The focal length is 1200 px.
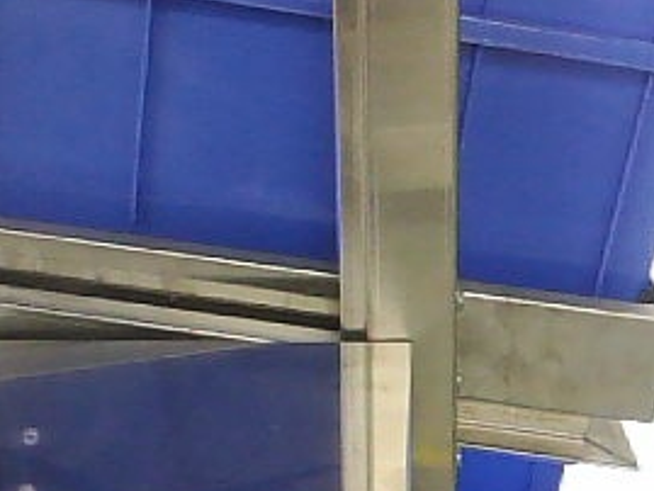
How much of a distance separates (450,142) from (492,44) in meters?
0.098

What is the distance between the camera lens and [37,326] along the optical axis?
67.4 cm

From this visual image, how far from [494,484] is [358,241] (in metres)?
0.734

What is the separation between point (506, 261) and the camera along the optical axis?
733mm

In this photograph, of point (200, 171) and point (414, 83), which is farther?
point (200, 171)

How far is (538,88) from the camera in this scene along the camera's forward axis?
697mm

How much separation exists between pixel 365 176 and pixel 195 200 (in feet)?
0.494

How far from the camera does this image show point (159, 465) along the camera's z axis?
1.697 feet

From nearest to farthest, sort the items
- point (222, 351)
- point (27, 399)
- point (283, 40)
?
point (27, 399), point (222, 351), point (283, 40)

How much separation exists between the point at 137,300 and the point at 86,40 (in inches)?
6.05

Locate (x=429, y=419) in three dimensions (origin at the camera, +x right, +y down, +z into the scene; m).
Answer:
(0.056, 0.096, 0.657)

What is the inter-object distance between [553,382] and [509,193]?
0.381ft

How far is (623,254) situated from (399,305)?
0.163 m

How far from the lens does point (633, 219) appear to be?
28.23 inches

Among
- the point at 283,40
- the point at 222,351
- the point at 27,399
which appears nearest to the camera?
the point at 27,399

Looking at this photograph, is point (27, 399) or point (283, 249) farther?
point (283, 249)

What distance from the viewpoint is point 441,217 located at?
2.048 feet

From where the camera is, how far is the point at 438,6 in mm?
591

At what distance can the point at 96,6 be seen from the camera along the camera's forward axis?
27.68 inches

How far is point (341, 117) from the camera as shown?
2.034ft

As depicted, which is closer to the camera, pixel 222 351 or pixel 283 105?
pixel 222 351

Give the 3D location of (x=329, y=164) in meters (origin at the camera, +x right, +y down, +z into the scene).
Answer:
(0.002, -0.048, 0.723)

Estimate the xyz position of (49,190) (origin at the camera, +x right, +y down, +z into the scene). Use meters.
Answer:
(-0.170, -0.033, 0.743)
